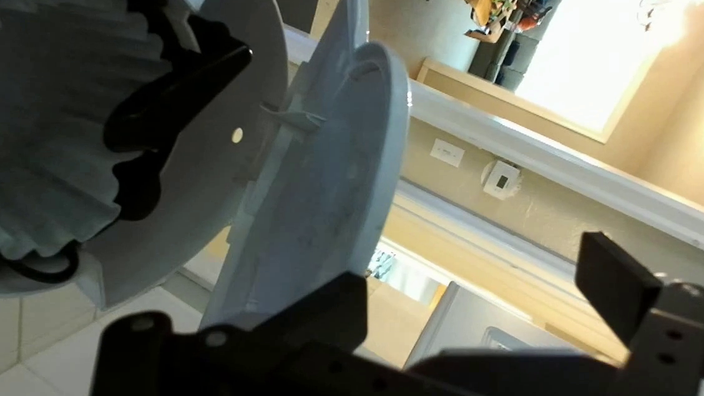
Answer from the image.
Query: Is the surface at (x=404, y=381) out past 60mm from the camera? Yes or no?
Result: Yes
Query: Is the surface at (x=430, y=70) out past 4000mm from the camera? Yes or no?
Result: Yes
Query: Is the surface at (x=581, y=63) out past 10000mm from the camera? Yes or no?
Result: No
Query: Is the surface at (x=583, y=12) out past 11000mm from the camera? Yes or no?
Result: No
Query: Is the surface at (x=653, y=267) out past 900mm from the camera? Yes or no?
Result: Yes
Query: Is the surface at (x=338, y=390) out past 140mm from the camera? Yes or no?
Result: No
